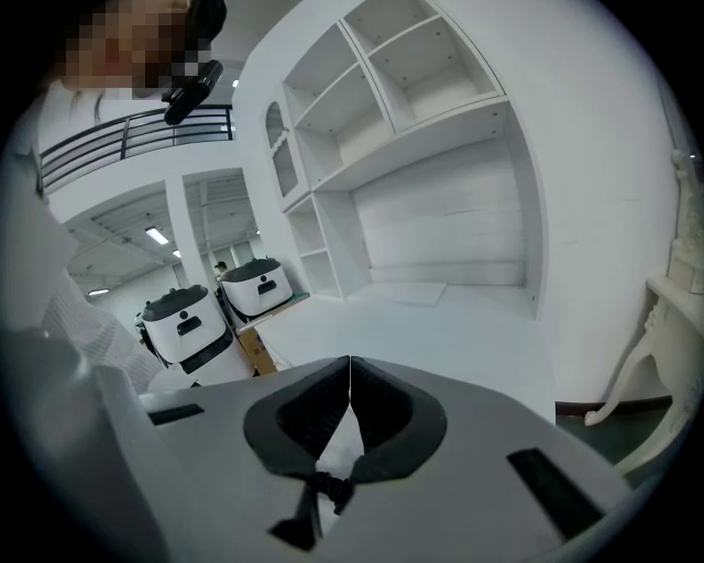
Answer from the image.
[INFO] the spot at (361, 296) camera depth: 742 mm.
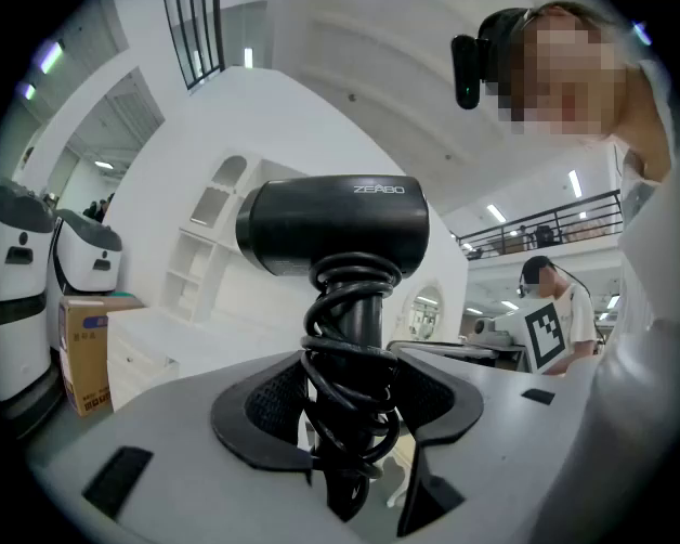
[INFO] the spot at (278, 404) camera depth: 69 mm.
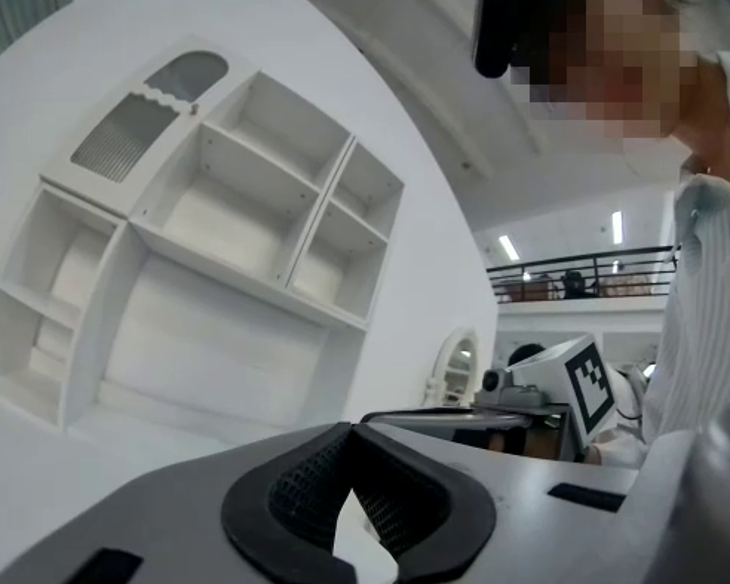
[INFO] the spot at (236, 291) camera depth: 677 mm.
